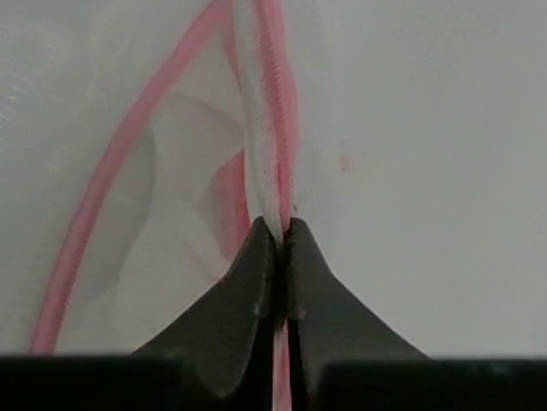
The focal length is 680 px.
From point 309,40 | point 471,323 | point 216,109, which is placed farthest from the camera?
point 471,323

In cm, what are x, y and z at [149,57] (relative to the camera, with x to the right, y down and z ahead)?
(-5.2, -6.2, 27.9)

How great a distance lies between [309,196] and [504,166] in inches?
5.66

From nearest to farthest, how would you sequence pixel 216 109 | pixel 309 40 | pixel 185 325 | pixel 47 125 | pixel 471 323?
pixel 185 325 < pixel 47 125 < pixel 216 109 < pixel 309 40 < pixel 471 323

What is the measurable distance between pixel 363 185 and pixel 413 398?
31.3 centimetres

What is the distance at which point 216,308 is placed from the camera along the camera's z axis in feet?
0.323

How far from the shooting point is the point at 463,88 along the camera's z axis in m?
0.381

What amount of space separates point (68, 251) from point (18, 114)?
0.057 meters

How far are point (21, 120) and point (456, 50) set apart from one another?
0.240 meters

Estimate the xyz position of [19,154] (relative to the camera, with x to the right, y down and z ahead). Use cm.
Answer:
(-9.7, -2.0, 26.0)

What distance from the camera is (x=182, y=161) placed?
29.1 centimetres

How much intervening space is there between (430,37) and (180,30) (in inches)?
6.00

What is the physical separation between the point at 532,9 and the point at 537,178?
0.107 meters

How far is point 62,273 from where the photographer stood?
0.271 m

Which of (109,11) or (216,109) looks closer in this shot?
(109,11)

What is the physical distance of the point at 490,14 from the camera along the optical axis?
1.289 ft

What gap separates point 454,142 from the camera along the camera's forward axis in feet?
1.238

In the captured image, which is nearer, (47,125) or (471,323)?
(47,125)

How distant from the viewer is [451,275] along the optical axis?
0.378 meters

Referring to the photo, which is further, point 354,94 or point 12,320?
point 354,94

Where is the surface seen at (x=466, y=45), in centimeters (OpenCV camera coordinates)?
(11.2, -9.2, 38.1)

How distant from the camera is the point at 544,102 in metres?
0.419

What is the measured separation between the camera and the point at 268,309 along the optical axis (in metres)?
0.098
